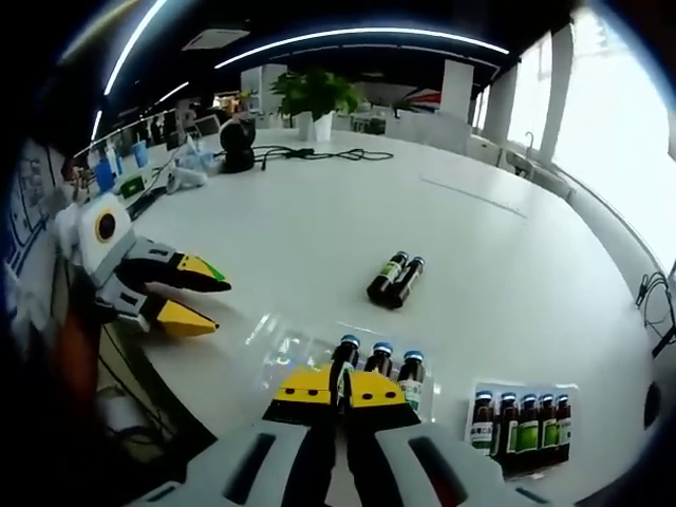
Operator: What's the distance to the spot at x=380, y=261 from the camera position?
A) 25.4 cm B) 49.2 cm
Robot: A
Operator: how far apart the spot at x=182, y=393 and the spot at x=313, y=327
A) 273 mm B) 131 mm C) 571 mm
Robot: B
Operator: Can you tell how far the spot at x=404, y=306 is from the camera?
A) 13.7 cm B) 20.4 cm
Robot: B
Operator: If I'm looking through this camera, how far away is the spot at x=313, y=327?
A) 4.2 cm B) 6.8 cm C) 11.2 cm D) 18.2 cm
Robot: D
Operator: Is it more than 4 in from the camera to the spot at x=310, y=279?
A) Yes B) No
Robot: A
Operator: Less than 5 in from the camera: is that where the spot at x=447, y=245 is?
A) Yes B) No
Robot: B
